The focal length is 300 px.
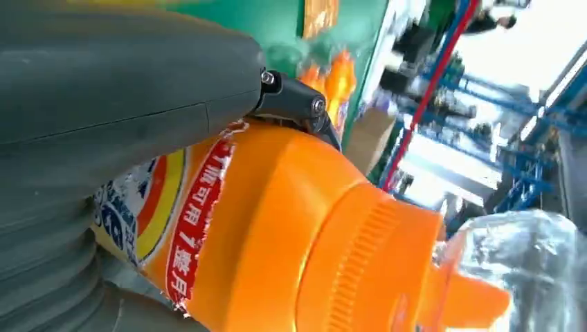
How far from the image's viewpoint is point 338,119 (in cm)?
66.4

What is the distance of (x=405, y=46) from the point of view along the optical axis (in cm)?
96.9

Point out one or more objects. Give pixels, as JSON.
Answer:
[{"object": "bottle", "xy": [277, 229]}]

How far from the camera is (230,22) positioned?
0.352m
